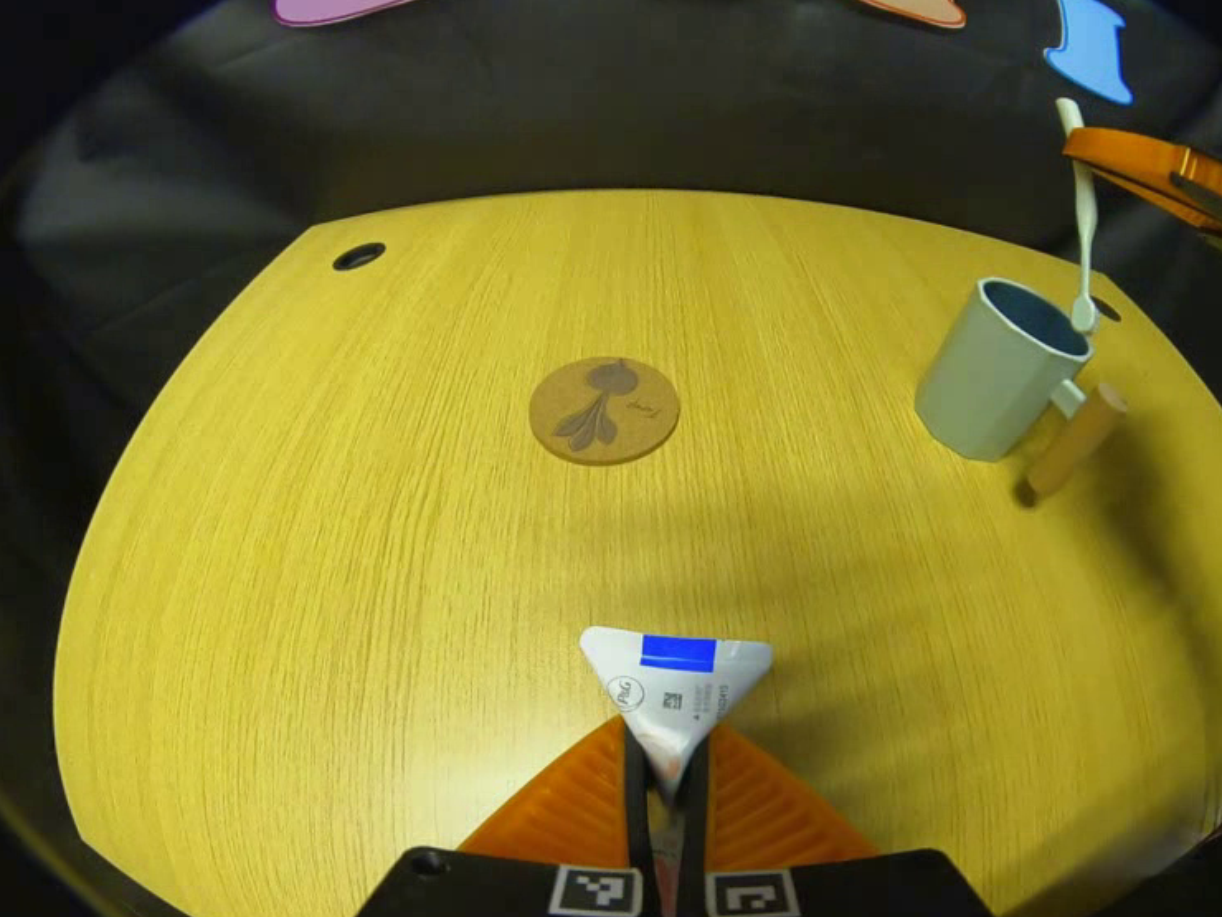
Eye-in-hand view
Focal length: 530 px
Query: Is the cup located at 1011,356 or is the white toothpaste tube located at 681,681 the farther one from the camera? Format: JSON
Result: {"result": "cup"}
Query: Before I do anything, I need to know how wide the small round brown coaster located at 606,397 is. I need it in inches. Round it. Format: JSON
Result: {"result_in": 3}
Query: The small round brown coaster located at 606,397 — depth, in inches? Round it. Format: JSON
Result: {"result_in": 10}
